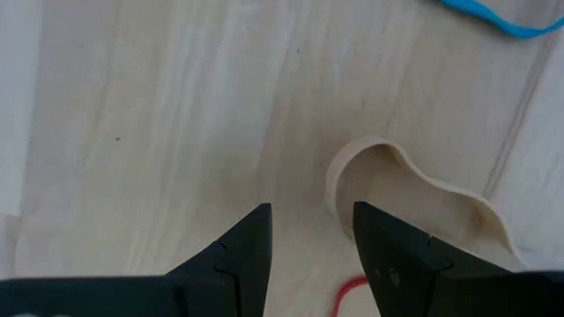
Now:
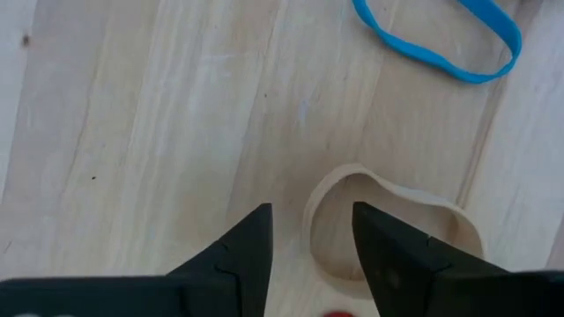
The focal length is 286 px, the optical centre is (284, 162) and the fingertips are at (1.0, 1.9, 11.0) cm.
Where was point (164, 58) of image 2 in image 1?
[190, 8]
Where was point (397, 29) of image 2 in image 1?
out of view
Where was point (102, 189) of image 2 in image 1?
[127, 151]
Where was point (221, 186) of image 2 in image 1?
[249, 148]
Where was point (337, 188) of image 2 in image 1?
[364, 155]
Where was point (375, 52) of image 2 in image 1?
[418, 3]
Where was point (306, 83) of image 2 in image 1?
[341, 37]
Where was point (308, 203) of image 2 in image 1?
[329, 171]
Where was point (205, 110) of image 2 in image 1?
[234, 66]
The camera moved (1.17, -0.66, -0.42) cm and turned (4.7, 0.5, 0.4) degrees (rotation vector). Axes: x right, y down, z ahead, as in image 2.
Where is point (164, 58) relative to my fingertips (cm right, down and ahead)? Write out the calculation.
Same point in image 1: (190, 8)
Lens distortion: small
Corrected for the turn = (190, 8) rotated by (-4.7, -0.5, -0.4) degrees = (190, 37)
Disparity in x = 190 − 164 = 26 px
Pixels from centre = 190 − 284 = -94 px
Depth = (focal length × move right − pixels from centre × move ahead) ÷ disparity = (286 × 1.17 − (-94) × (-0.42)) ÷ 26 = (334.62 − 39.48) ÷ 26 = 295.14 ÷ 26 = 11.4 cm
Right of the camera = (x − centre x) × depth ÷ focal length = (164 − 284) × 11.4 ÷ 286 = -4.8 cm
Down from the camera = (y − centre y) × depth ÷ focal length = (58 − 162) × 11.4 ÷ 286 = -4.1 cm
From the fingertips = (right, down, depth) − fingertips = (-4.8, -4.1, 11.4) − (1.0, 1.9, 11.0) = (-5.8, -6.0, 0.4) cm
Would closing now pinch that exact spot? no
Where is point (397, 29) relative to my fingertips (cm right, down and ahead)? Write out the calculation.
Same point in image 1: out of view, so can't triangulate
Depth ≈ 11.6 cm
Right of the camera = (x − centre x) × depth ÷ focal length = (397 − 284) × 11.6 ÷ 286 = 4.6 cm
Down from the camera = (y − centre y) × depth ÷ focal length = (29 − 162) × 11.6 ÷ 286 = -5.4 cm
From the fingertips = (right, down, depth) − fingertips = (4.6, -5.4, 11.6) − (1.0, 1.9, 11.0) = (3.6, -7.3, 0.6) cm
Would closing now pinch that exact spot? no
